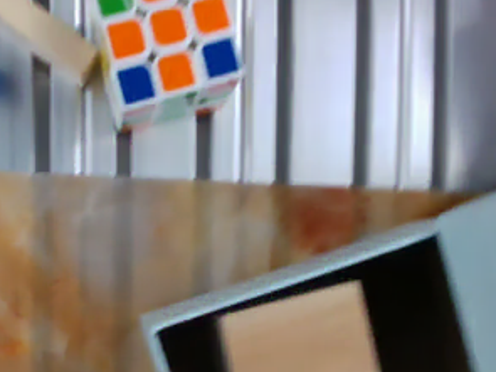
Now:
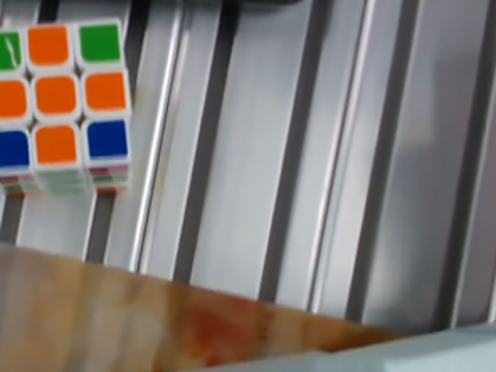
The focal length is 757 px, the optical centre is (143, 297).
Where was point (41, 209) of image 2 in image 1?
[148, 141]
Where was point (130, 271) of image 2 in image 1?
[235, 182]
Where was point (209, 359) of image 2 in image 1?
[317, 247]
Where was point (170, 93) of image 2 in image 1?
[245, 11]
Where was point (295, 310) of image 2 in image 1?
[385, 190]
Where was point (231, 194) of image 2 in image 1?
[312, 97]
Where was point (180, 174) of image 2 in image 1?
[265, 87]
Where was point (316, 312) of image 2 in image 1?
[404, 188]
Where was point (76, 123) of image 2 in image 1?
[190, 49]
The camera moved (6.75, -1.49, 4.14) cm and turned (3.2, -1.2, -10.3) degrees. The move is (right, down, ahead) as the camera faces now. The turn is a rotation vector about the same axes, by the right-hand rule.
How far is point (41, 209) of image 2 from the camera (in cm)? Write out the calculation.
Same point in image 1: (148, 141)
Lens distortion: small
Corrected for the turn = (148, 141) rotated by (-3.2, 1.2, 10.3) degrees = (187, 189)
Parallax in x = 187 − 41 = 146 px
Pixels from centre = 187 − 143 = 44 px
Depth = (focal length × move right − pixels from centre × move ahead) / parallax = (757 × 6.75 − 44 × 4.14) / 146 = (5109.75 − 182.16) / 146 = 4927.59 / 146 = 33.8 cm
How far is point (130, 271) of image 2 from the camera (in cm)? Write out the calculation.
Same point in image 1: (235, 182)
Lens distortion: small
Corrected for the turn = (235, 182) rotated by (-3.2, 1.2, 10.3) degrees = (266, 244)
Parallax in x = 266 − 130 = 136 px
Pixels from centre = 266 − 143 = 123 px
Depth = (focal length × move right − pixels from centre × move ahead) / parallax = (757 × 6.75 − 123 × 4.14) / 136 = (5109.75 − 509.22) / 136 = 4600.53 / 136 = 33.8 cm
